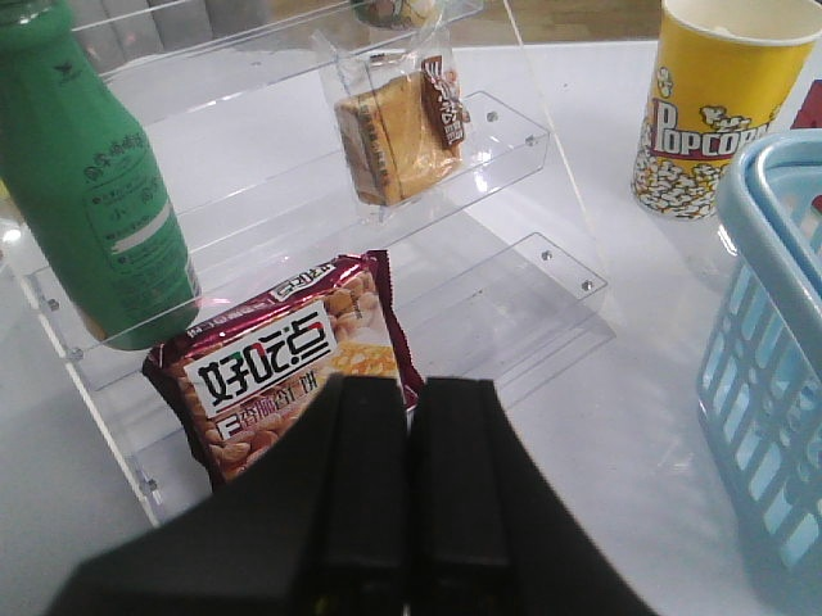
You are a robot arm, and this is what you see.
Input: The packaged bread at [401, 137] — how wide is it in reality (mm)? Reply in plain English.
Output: A gripper closing on the packaged bread at [401, 137] needs an opening of about 84 millimeters.
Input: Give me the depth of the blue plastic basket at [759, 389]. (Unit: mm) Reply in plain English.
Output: The distance between the lens and the blue plastic basket at [759, 389] is 340 millimeters.
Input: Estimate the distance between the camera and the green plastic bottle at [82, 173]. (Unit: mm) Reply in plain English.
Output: The camera is separated from the green plastic bottle at [82, 173] by 275 millimeters.
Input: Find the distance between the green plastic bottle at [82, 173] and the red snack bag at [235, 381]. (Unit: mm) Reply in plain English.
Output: A straight line from the green plastic bottle at [82, 173] to the red snack bag at [235, 381] would be 125 millimeters long.
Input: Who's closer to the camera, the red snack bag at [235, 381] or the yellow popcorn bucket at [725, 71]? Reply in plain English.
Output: In the depth comparison of the red snack bag at [235, 381] and the yellow popcorn bucket at [725, 71], the closer one is the red snack bag.
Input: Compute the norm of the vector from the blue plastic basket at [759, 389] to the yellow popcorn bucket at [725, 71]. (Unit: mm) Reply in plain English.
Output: From the blue plastic basket at [759, 389] to the yellow popcorn bucket at [725, 71] it is 252 millimeters.
